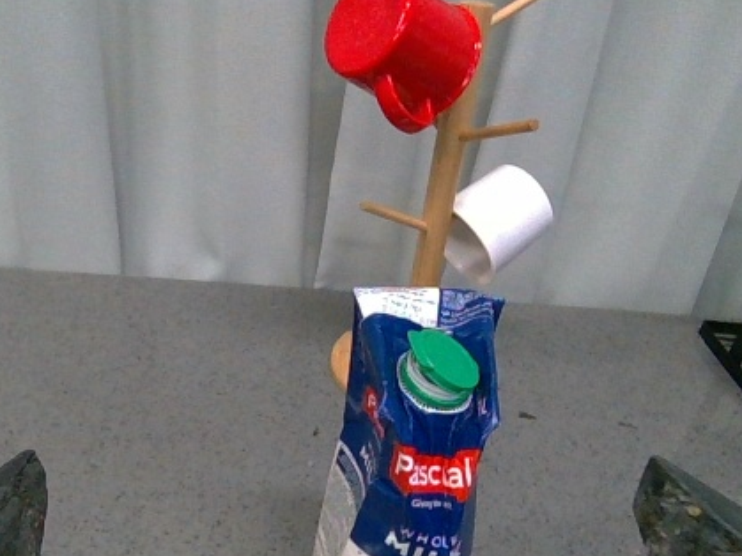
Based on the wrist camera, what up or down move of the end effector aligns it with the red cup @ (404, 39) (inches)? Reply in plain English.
Target offset 0.8 inches up.
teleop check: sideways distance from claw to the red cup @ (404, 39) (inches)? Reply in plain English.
Estimate: 2.6 inches to the right.
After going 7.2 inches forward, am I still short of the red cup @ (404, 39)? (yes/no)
yes
